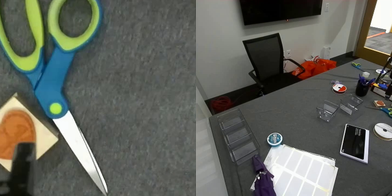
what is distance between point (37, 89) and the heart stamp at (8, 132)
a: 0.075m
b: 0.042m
b
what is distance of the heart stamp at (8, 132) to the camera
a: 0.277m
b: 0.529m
a
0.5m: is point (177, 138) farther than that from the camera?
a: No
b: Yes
a
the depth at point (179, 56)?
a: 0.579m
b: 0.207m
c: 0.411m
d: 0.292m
d
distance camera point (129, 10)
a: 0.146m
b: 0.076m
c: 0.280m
c
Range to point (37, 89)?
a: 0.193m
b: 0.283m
b
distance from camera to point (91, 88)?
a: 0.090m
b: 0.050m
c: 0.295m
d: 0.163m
c
